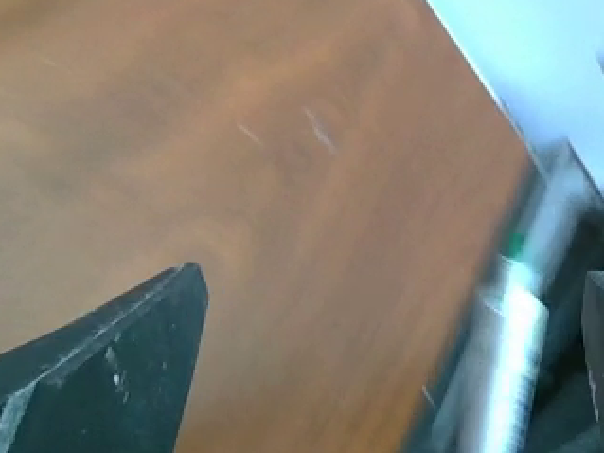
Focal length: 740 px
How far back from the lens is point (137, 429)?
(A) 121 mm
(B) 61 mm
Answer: (A) 121 mm
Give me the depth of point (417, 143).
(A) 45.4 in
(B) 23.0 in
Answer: (B) 23.0 in
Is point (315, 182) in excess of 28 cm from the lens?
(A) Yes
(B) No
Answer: (A) Yes
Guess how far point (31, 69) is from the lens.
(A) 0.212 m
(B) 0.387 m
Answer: (B) 0.387 m
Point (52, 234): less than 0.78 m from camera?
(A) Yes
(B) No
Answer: (A) Yes
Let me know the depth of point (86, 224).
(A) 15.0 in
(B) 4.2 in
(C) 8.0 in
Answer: (A) 15.0 in
